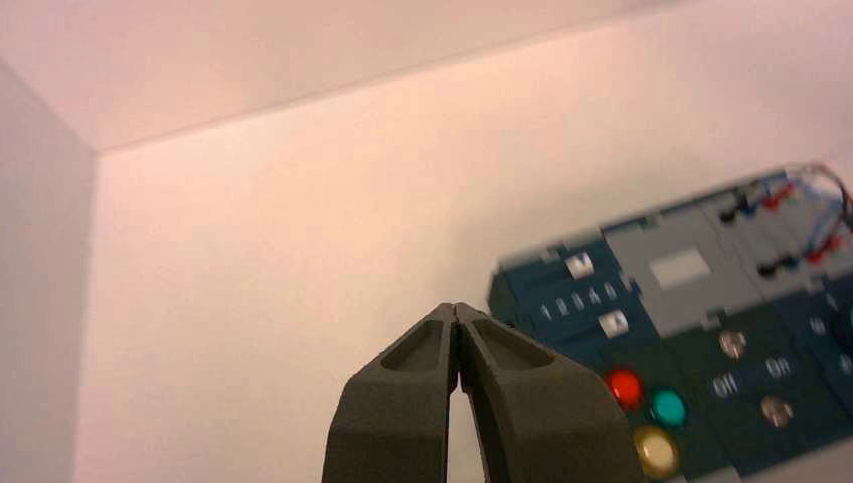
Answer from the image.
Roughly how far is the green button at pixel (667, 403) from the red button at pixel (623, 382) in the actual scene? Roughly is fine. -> 3cm
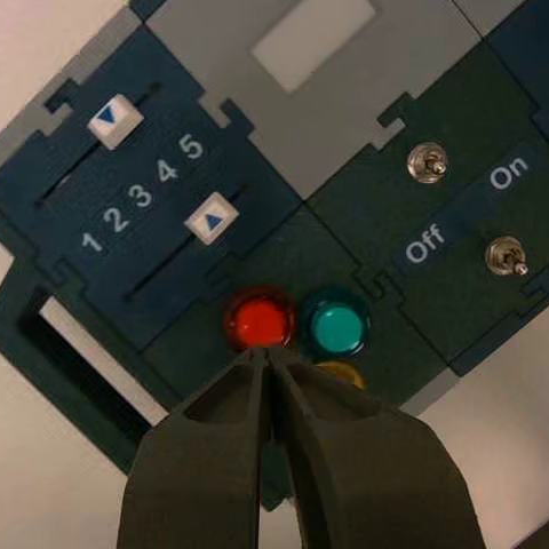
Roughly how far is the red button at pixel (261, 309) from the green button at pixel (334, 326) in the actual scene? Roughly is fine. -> 3cm
